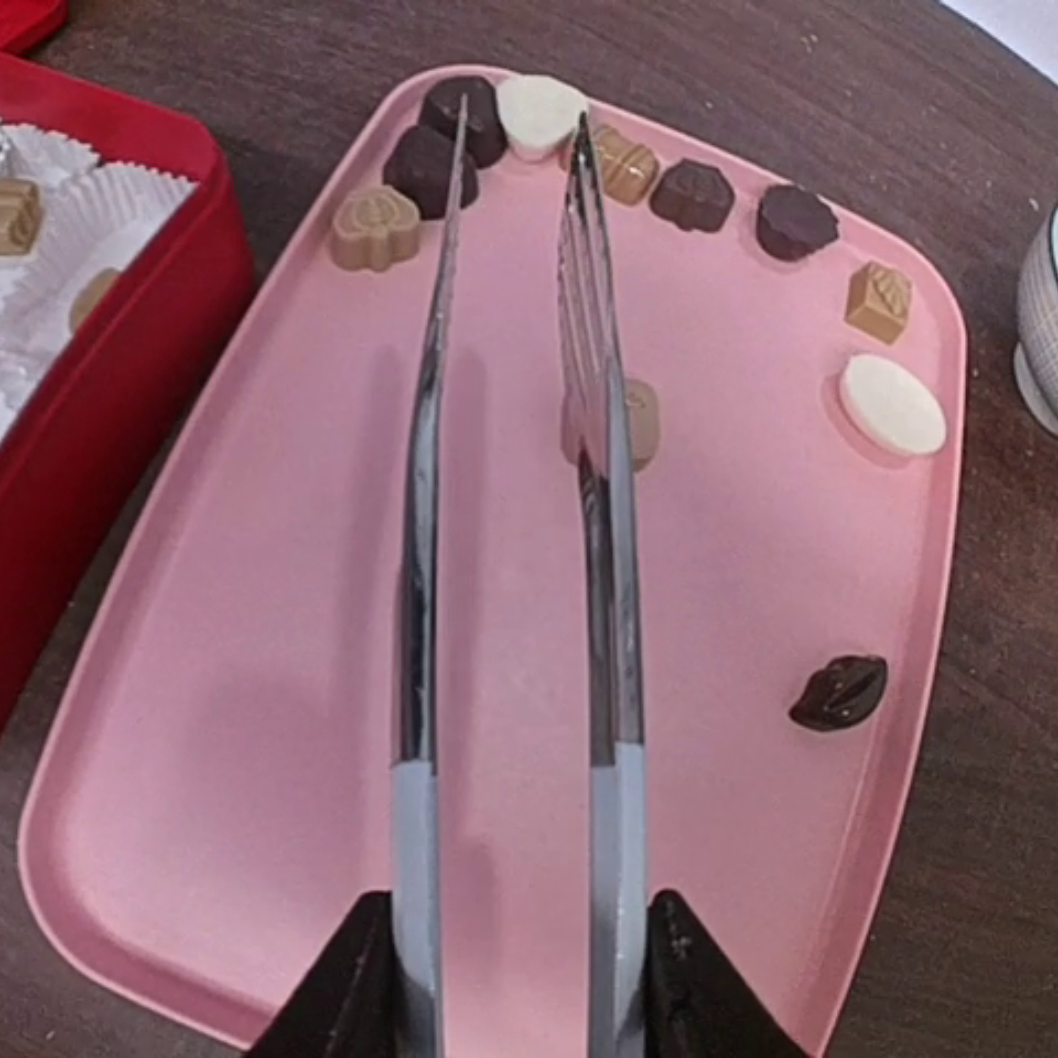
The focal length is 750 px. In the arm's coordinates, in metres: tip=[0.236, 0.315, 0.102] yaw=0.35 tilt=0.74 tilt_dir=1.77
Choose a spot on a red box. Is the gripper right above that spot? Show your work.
Red box: pixel (29, 527)
Going straight down, the gripper lands at: (477, 851)
Gap right in the picture ≈ -0.106 m
Gap up in the picture ≈ 0.071 m
Picture right, in the arm's axes = (cos(yaw), sin(yaw)) = (cos(0.35), sin(0.35)) = (0.939, 0.343)
Picture up, in the arm's axes = (-sin(yaw), cos(yaw)) = (-0.343, 0.939)
Move = gap right · picture right + gap up · picture up = -0.106 · (0.939, 0.343) + 0.071 · (-0.343, 0.939) = (-0.124, 0.030) m
Goal = tip + move = (0.236, 0.315) + (-0.124, 0.030) = (0.112, 0.345) m
Distance to move = √((-0.124)² + 0.030²) = 0.128 m
Lined up (within 0.02 m)? 0.128 ≥ 0.02, so no
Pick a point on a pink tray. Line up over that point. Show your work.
Pink tray: pixel (206, 827)
Going straight down, the gripper lands at: (477, 851)
Gap right in the picture ≈ -0.069 m
Gap up in the picture ≈ 0.005 m
Picture right, in the arm's axes = (cos(yaw), sin(yaw)) = (cos(0.35), sin(0.35)) = (0.939, 0.343)
Picture up, in the arm's axes = (-sin(yaw), cos(yaw)) = (-0.343, 0.939)
Move = gap right · picture right + gap up · picture up = -0.069 · (0.939, 0.343) + 0.005 · (-0.343, 0.939) = (-0.067, -0.019) m
Goal = tip + move = (0.236, 0.315) + (-0.067, -0.019) = (0.169, 0.296) m
Distance to move = √((-0.067)² + (-0.019)²) = 0.070 m
Already lined up (within 0.02 m)? 0.070 ≥ 0.02, so no
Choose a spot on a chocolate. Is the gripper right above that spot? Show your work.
Chocolate: pixel (691, 197)
Going straight down, the gripper lands at: (477, 851)
Gap right in the picture ≈ 0.069 m
Gap up in the picture ≈ 0.193 m
Picture right, in the arm's axes = (cos(yaw), sin(yaw)) = (cos(0.35), sin(0.35)) = (0.939, 0.343)
Picture up, in the arm's axes = (-sin(yaw), cos(yaw)) = (-0.343, 0.939)
Move = gap right · picture right + gap up · picture up = 0.069 · (0.939, 0.343) + 0.193 · (-0.343, 0.939) = (-0.001, 0.205) m
Goal = tip + move = (0.236, 0.315) + (-0.001, 0.205) = (0.235, 0.520) m
Distance to move = √((-0.001)² + 0.205²) = 0.205 m
Lined up (within 0.02 m)? 0.205 ≥ 0.02, so no
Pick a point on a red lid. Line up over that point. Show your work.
Red lid: pixel (1, 27)
Going straight down, the gripper lands at: (477, 851)
Gap right in the picture ≈ -0.217 m
Gap up in the picture ≈ 0.310 m
Picture right, in the arm's axes = (cos(yaw), sin(yaw)) = (cos(0.35), sin(0.35)) = (0.939, 0.343)
Picture up, in the arm's axes = (-sin(yaw), cos(yaw)) = (-0.343, 0.939)
Move = gap right · picture right + gap up · picture up = -0.217 · (0.939, 0.343) + 0.310 · (-0.343, 0.939) = (-0.310, 0.217) m
Goal = tip + move = (0.236, 0.315) + (-0.310, 0.217) = (-0.074, 0.532) m
Distance to move = √((-0.310)² + 0.217²) = 0.378 m
Already lined up (within 0.02 m)? 0.378 ≥ 0.02, so no
